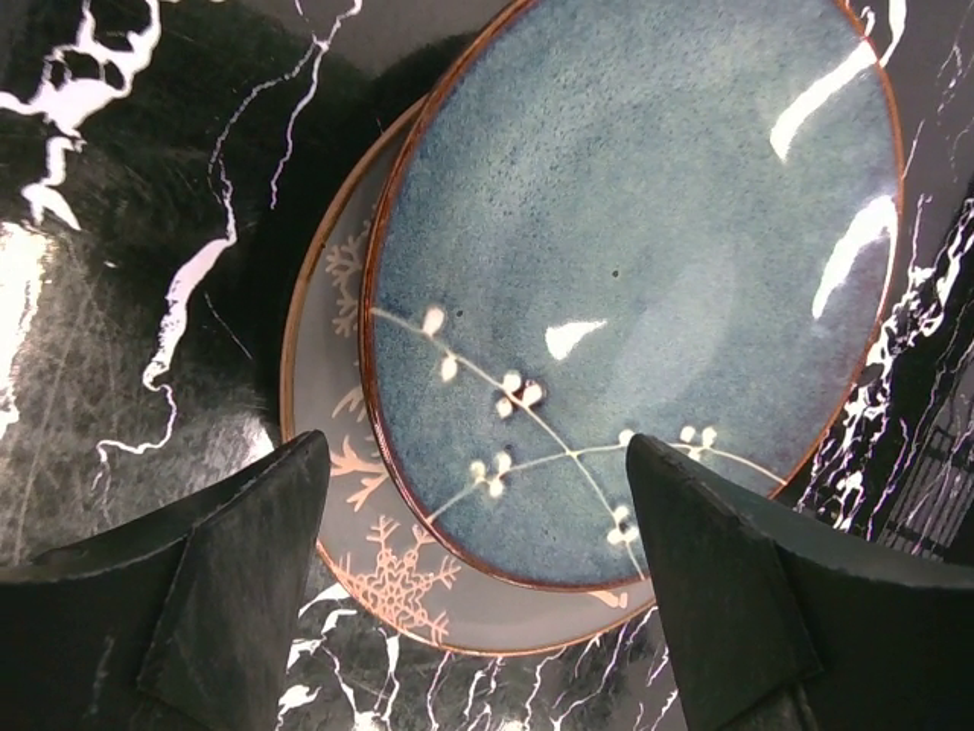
To grasp the blue-grey plate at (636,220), the jaws have to slide right.
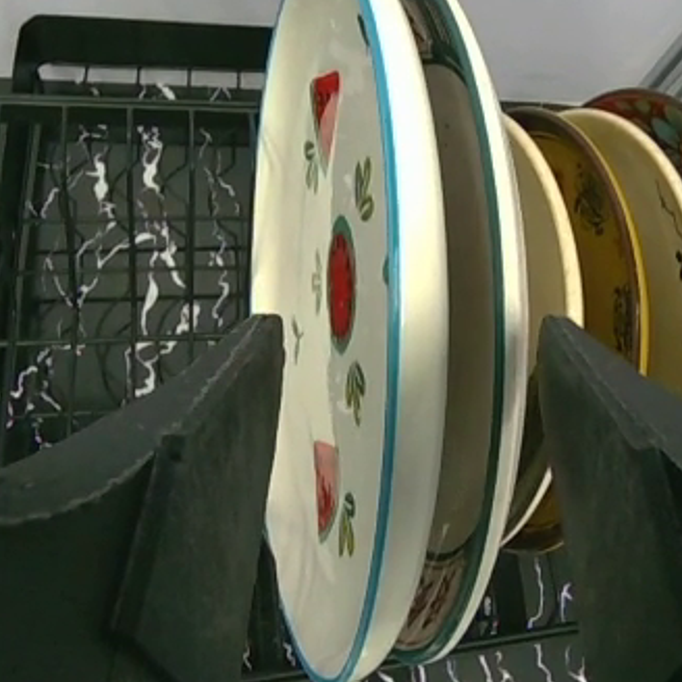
To grasp the pale plate at (348,206), the jaws have to slide left.
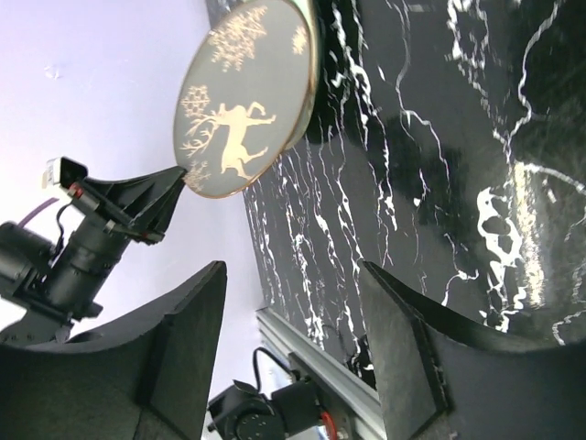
To grasp the reindeer plate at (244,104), the jaws have to slide left.
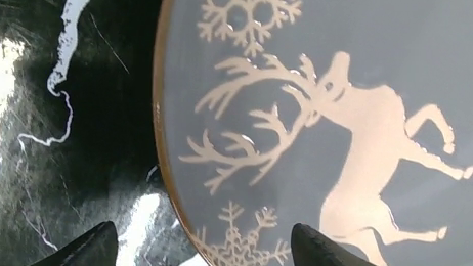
To grasp the reindeer plate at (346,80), the jaws have to slide right.
